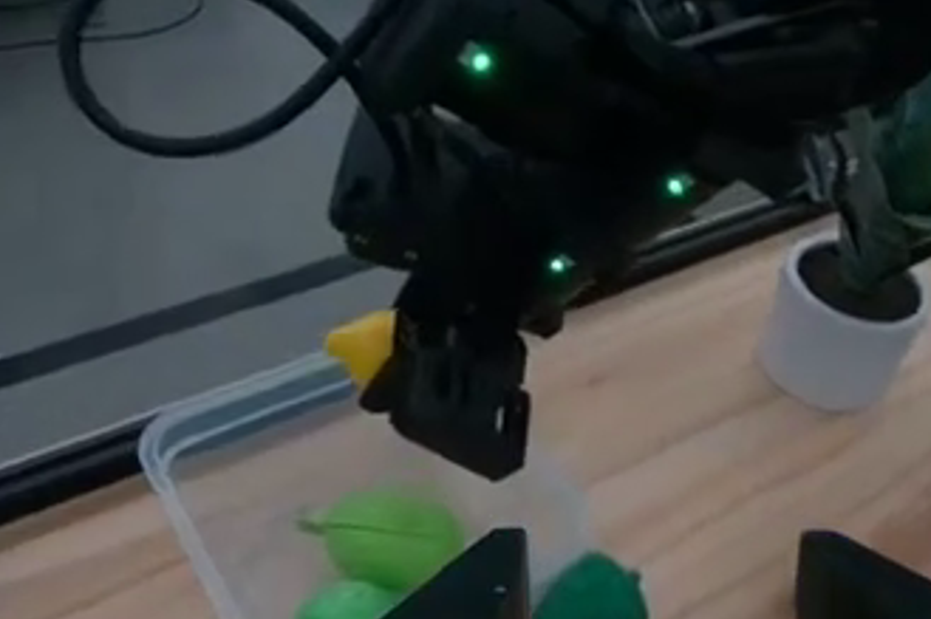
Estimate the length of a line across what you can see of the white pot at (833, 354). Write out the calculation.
Physical size ≈ 8.8 cm
Opposite edges: (777, 295), (901, 357)
Size in pixels = √((901 - 777)² + (357 - 295)²) = 139 px
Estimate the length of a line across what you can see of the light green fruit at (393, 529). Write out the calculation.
Physical size ≈ 5.7 cm
Opposite edges: (337, 572), (432, 501)
Size in pixels = √((432 - 337)² + (572 - 501)²) = 119 px
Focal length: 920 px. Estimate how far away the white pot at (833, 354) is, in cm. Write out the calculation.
Distance = focal length × physical size / size in pixels = 920 × 8.8 / 139 = 58.2 cm
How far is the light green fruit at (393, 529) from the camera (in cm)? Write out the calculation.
Distance = focal length × physical size / size in pixels = 920 × 5.7 / 119 = 44.1 cm
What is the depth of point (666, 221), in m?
0.341
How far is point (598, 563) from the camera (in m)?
0.450
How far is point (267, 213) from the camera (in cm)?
204.1
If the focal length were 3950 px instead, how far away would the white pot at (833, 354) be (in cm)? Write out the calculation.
Distance = focal length × physical size / size in pixels = 3950 × 8.8 / 139 = 250.1 cm
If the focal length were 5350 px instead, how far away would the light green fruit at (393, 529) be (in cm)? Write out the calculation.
Distance = focal length × physical size / size in pixels = 5350 × 5.7 / 119 = 256.3 cm
